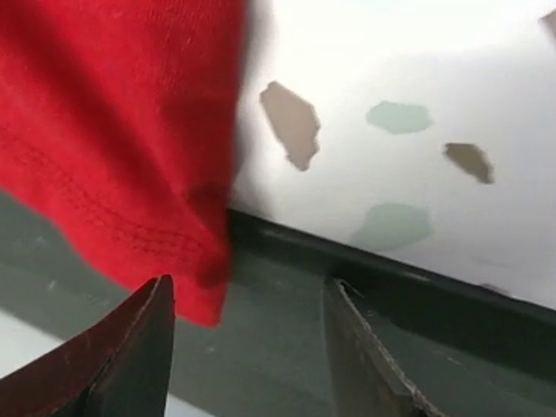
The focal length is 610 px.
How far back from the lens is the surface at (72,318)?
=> 23.7 centimetres
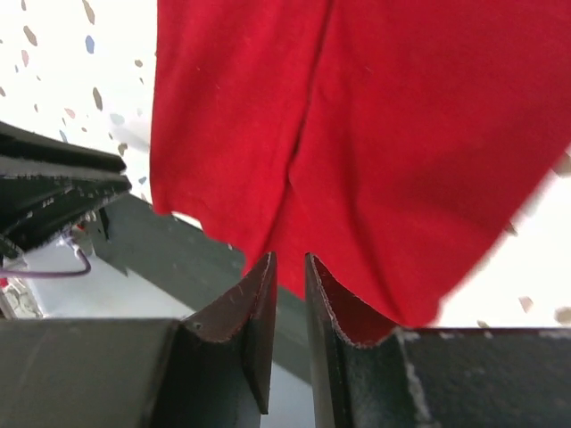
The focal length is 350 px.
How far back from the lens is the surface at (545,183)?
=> 15.1 centimetres
